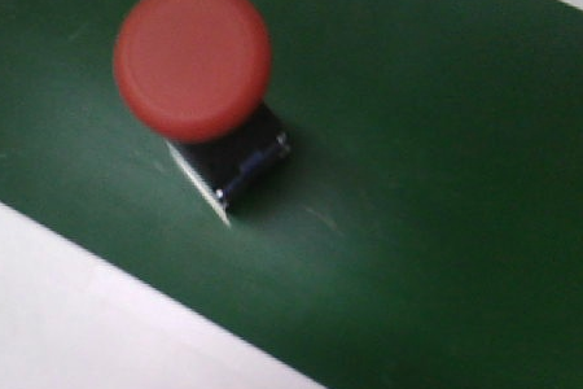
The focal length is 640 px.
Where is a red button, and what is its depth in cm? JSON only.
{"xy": [193, 43], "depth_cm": 15.0}
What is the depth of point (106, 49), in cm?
23.5
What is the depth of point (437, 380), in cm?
21.0
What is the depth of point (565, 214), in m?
0.209
